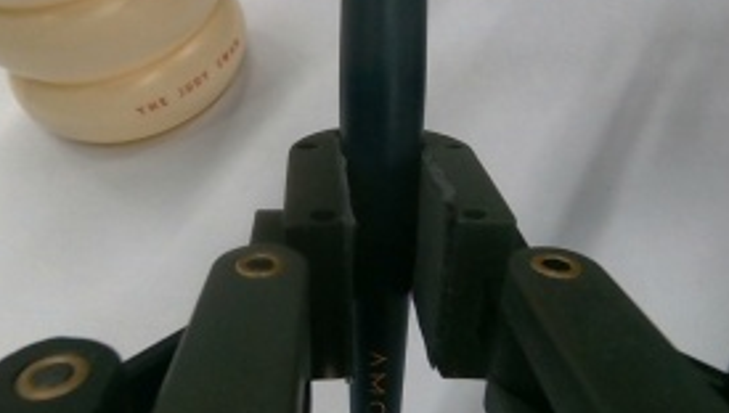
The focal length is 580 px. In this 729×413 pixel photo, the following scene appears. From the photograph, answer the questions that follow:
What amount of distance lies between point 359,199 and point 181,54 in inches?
6.07

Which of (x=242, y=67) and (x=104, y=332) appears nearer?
(x=104, y=332)

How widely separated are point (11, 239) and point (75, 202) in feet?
0.089

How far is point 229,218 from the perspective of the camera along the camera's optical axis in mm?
213

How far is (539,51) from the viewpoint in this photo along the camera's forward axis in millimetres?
251

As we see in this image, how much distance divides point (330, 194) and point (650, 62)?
20.5 centimetres

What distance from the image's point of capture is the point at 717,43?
24.4cm

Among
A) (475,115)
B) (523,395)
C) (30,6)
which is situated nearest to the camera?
(523,395)

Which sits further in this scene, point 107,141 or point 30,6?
point 107,141

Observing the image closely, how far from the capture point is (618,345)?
6.3cm

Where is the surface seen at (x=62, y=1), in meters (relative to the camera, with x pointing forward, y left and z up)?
(0.186, 0.098, 0.067)

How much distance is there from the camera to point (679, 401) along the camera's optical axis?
0.178ft

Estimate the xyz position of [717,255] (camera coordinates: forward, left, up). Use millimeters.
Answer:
(185, -112, -16)

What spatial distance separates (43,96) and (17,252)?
0.061 m

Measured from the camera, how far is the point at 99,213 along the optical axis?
0.724ft

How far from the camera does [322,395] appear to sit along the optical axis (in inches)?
6.66

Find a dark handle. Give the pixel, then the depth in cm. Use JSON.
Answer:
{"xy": [383, 117], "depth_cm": 8.8}

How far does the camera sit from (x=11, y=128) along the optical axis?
0.841 feet
